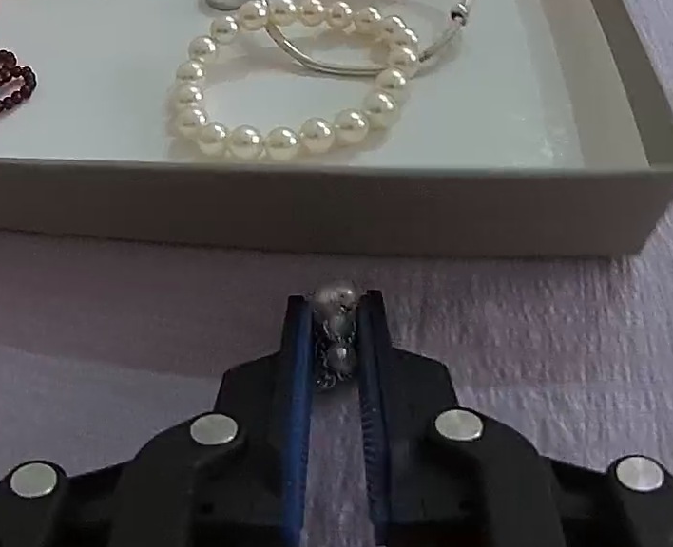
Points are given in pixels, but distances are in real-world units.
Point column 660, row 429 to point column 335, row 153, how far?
~10.9 cm.
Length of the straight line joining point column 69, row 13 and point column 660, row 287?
~22.5 cm.
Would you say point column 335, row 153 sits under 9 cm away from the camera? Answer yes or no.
No.
